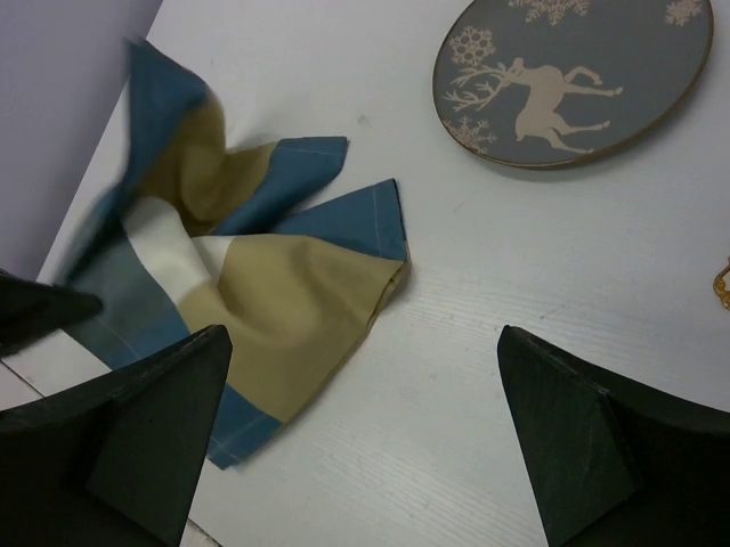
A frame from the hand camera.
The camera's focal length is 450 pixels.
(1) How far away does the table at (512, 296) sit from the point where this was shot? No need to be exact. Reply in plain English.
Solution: The estimated depth of the table at (512, 296) from the camera is 14 inches.
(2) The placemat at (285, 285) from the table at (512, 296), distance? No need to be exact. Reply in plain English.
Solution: Between the placemat at (285, 285) and the table at (512, 296), the distance is 7 inches.
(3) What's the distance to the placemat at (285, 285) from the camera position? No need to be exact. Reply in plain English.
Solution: The depth of the placemat at (285, 285) is 15 inches.
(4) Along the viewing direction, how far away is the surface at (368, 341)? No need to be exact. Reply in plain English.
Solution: The distance between the lens and the surface at (368, 341) is 16 inches.
